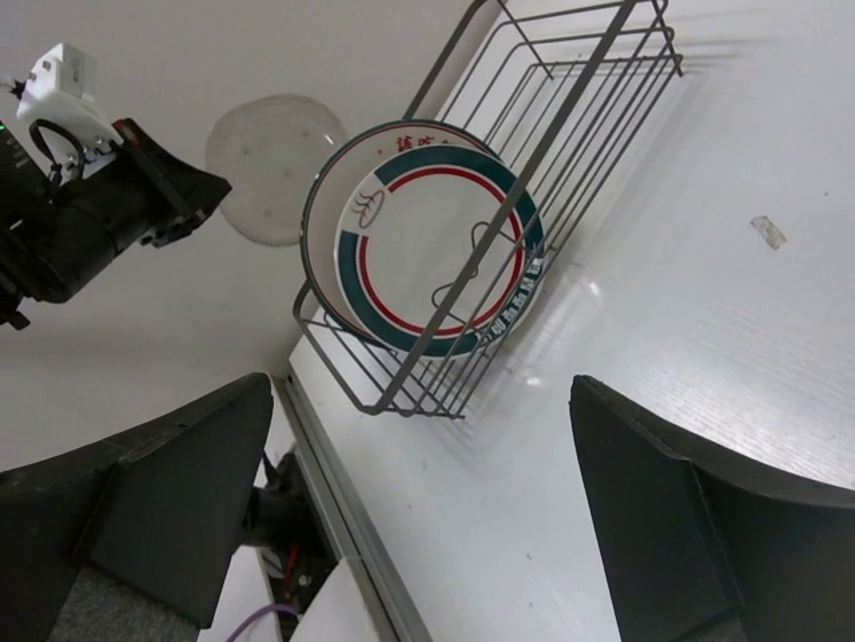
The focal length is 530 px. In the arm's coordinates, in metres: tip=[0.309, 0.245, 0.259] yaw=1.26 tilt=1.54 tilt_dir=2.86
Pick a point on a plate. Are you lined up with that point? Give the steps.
Plate: pixel (414, 220)
Where the gripper would land if lowered vertically: (743, 544)
Offset right in the picture ≈ -0.132 m
Offset up in the picture ≈ 0.256 m
Picture right, in the arm's axes = (cos(yaw), sin(yaw)) = (cos(1.26), sin(1.26)) = (0.306, 0.952)
Picture up, in the arm's axes = (-sin(yaw), cos(yaw)) = (-0.952, 0.306)
Move = offset right × picture right + offset up × picture up = -0.132 × (0.306, 0.952) + 0.256 × (-0.952, 0.306) = (-0.284, -0.047) m
New position = tip + move = (0.309, 0.245) + (-0.284, -0.047) = (0.025, 0.198) m
Distance to move = √((-0.284)² + (-0.047)²) = 0.288 m
Lined up (within 0.02 m)? 0.288 ≥ 0.02, so no
